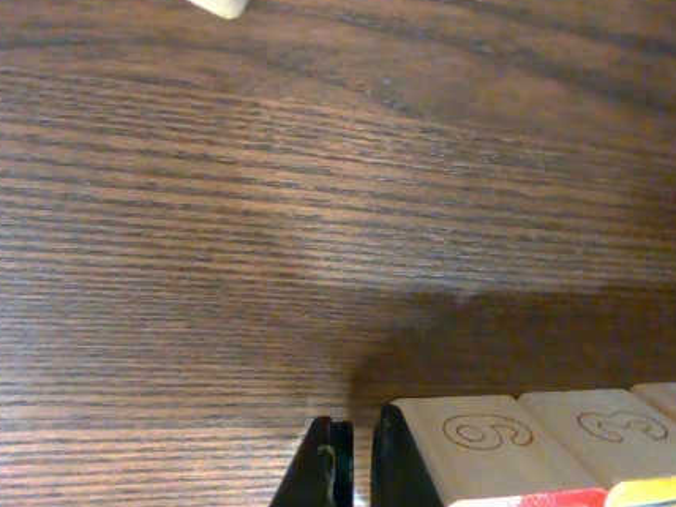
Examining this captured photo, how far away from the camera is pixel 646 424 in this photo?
0.337 ft

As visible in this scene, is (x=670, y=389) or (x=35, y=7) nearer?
(x=35, y=7)

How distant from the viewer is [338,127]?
9.0 centimetres

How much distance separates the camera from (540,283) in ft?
0.349

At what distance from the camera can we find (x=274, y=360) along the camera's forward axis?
98 millimetres

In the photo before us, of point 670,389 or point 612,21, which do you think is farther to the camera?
point 670,389

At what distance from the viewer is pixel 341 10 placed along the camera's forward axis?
0.085m

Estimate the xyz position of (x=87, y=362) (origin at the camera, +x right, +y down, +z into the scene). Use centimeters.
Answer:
(-4.4, 1.9, 9.1)

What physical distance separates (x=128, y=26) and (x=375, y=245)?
5.4 cm

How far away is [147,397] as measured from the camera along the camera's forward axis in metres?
0.095

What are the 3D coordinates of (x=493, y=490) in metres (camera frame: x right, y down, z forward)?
(0.025, 0.038, 0.082)

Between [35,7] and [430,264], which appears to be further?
[430,264]

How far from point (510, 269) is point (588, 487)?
0.137 ft

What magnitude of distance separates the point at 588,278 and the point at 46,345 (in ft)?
0.349

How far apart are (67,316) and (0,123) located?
0.032m

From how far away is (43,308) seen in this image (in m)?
0.087

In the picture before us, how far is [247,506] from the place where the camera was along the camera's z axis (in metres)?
0.106

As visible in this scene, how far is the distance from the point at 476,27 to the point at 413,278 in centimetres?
4.7

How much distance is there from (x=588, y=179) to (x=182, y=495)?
103mm

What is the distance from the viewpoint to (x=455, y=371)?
108mm

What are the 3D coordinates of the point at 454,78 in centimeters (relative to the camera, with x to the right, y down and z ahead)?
(2.1, -3.1, 9.2)
